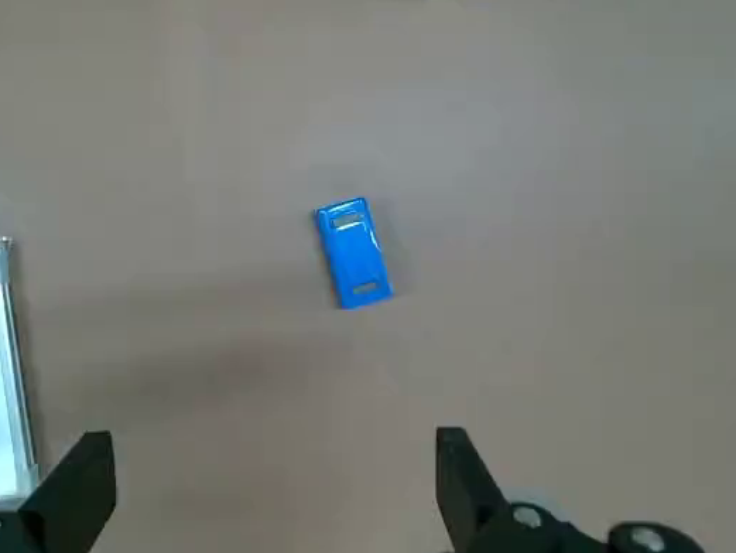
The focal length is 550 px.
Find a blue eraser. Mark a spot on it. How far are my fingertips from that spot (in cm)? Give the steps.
Where the fingertips would meet: at (279, 431), depth ≈ 15.6 cm
Blue eraser: at (352, 252), depth ≈ 55.9 cm
Ahead = object depth - fingertip depth = 55.9 - 15.6 = 40.3 cm
Right of the fingertips ≈ 5.2 cm
Down from the fingertips ≈ -4.2 cm
Distance = √(ahead² + right² + down²) = √(40.3² + 5.2² + (-4.2)²) = 40.9 cm
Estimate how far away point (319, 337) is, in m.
0.60
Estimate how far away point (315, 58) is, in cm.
58.1
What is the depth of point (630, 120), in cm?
58.4
